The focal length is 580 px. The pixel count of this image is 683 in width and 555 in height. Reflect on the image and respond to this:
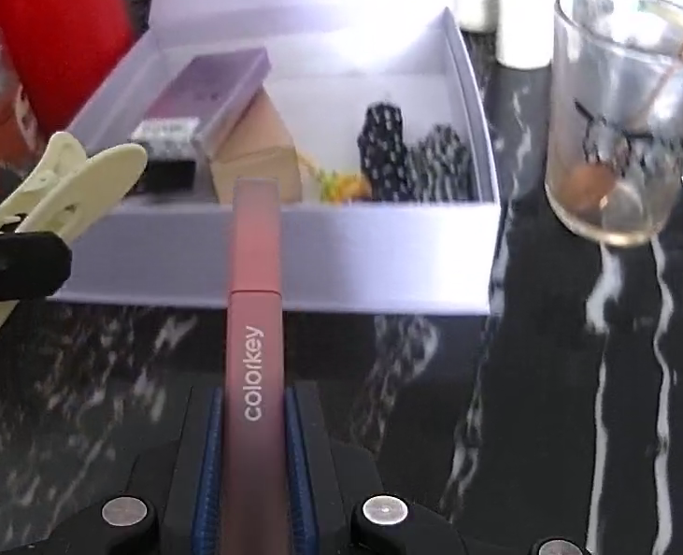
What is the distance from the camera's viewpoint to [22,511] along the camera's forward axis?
0.194 metres

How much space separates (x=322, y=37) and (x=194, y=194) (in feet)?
0.516

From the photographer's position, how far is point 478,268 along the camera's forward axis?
0.237 meters

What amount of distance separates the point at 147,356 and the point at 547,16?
1.201 ft

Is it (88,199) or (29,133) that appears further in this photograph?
(29,133)

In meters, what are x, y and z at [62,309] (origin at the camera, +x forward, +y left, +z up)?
(0.272, 0.143, -0.018)

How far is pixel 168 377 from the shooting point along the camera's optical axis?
241 mm

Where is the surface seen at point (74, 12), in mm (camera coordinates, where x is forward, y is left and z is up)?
(317, 170, 174)

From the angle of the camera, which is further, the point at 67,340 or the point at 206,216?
the point at 67,340

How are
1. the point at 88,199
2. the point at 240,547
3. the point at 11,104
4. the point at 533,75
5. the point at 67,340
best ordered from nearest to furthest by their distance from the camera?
the point at 240,547
the point at 88,199
the point at 67,340
the point at 11,104
the point at 533,75

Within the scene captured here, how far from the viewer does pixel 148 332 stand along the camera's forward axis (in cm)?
25.9

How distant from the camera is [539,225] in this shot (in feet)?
0.949

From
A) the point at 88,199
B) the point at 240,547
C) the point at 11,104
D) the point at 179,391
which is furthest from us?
the point at 11,104

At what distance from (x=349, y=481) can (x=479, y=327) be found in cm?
17.2

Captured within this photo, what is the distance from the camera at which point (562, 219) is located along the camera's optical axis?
11.29 inches

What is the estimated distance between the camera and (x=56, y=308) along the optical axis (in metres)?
0.272

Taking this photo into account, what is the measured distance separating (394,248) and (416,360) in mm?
48

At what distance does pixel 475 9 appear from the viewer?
1.414ft

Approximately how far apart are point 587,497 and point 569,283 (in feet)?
0.350

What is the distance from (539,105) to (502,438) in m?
0.254

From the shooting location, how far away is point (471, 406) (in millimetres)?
222

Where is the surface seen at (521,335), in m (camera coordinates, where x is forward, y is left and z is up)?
(0.243, -0.079, -0.026)

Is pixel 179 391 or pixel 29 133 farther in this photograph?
pixel 29 133
